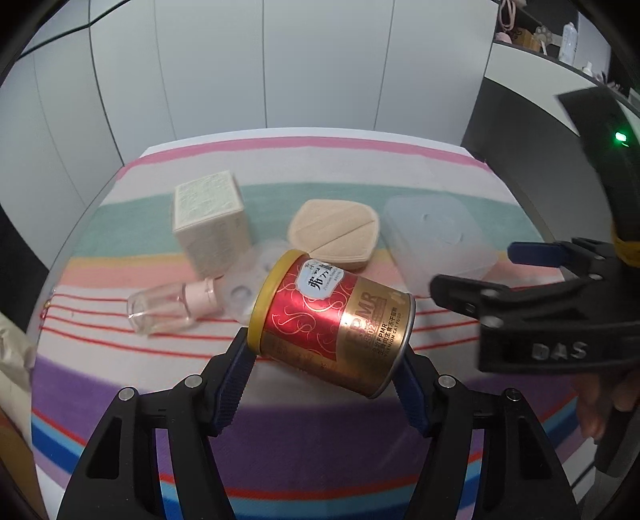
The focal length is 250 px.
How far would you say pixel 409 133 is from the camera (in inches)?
36.30

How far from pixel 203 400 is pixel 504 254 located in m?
0.263

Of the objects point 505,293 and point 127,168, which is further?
point 127,168

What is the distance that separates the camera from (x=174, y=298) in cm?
13.3

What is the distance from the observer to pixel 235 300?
0.447 ft

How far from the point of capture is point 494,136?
47.93 inches

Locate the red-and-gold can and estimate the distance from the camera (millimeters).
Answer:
(333,320), 94 millimeters

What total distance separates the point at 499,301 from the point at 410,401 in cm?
5.5

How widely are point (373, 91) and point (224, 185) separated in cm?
96.8

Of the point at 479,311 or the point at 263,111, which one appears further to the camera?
the point at 263,111

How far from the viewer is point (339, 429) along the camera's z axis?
0.365 feet

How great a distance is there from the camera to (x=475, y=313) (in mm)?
98

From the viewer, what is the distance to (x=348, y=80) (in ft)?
2.458

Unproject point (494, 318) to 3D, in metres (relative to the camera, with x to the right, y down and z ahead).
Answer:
(0.073, 0.020, 0.081)

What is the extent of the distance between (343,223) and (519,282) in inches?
6.97

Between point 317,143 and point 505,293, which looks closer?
point 505,293

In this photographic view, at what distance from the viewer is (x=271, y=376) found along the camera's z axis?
0.127m

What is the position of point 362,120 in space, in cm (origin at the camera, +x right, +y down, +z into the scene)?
(18.8, -64.1, 89.9)
